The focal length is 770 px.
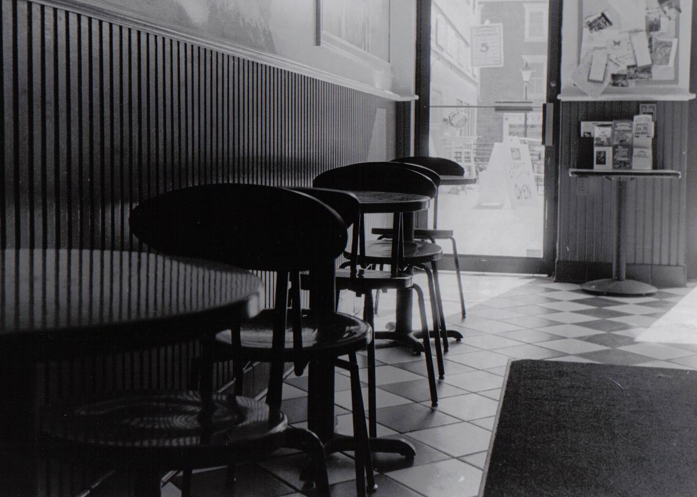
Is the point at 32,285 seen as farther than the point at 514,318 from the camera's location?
No

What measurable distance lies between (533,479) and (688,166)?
401cm

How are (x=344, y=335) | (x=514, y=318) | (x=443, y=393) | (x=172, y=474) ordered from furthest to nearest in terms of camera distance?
1. (x=514, y=318)
2. (x=443, y=393)
3. (x=172, y=474)
4. (x=344, y=335)

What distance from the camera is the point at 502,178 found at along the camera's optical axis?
5932 mm

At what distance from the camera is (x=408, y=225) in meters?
3.55

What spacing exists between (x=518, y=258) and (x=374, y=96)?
1.74 m

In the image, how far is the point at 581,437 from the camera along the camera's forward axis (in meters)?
2.47

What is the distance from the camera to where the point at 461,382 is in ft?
10.3

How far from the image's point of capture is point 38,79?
1.57m

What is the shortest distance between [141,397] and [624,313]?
3.75 m

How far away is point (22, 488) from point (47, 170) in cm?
65

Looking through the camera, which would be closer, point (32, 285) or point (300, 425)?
point (32, 285)

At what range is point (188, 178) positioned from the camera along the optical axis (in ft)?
7.61

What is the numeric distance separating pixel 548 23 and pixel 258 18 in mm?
3404

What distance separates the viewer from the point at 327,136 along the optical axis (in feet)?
12.7

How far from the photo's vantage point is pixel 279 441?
120 cm

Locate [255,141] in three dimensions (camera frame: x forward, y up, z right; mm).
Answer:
(2855, 397, -345)

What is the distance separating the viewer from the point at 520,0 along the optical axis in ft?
18.8

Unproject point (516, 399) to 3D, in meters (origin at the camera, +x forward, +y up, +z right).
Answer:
(2.88, -0.56, 0.63)

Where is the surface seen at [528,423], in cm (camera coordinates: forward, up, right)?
(261, -59, 61)

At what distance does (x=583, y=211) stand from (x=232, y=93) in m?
3.64

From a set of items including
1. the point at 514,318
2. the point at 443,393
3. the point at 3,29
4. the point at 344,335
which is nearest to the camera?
the point at 3,29

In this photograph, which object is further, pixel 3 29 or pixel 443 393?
pixel 443 393
